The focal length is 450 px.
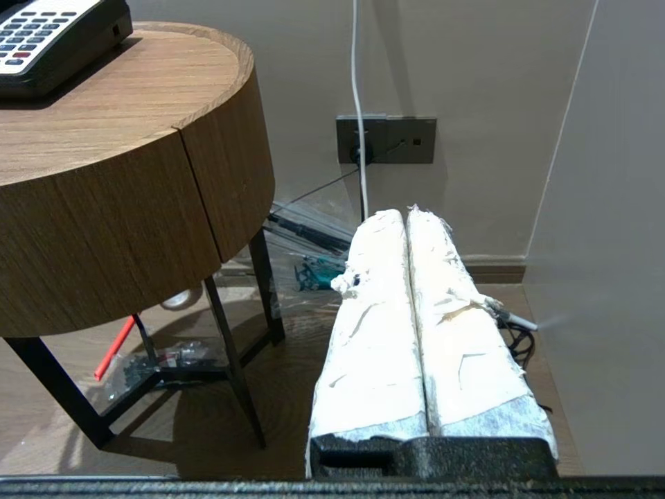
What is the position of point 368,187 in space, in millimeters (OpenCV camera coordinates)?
(69, -119, 859)

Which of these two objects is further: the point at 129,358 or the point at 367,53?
the point at 129,358

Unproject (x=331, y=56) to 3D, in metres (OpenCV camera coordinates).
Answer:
(-0.001, -0.300, 0.696)

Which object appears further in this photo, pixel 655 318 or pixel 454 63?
pixel 454 63

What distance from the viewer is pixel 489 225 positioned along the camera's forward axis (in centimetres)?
89.4

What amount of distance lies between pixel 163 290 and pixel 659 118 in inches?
21.88

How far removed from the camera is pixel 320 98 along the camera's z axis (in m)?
0.743

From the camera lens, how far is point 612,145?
572 mm

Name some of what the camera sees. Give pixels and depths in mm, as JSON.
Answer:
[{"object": "keypad", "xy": [10, 35], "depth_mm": 453}]

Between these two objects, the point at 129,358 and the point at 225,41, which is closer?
the point at 225,41

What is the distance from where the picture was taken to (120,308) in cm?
41.8

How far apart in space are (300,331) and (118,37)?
620 millimetres

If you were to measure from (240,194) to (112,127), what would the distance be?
5.07 inches

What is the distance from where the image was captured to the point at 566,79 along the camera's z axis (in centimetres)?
67.8

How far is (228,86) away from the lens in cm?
41.5

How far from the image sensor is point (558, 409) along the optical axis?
2.443 ft

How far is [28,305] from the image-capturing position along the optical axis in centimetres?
39.2

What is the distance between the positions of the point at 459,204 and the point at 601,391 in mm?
413
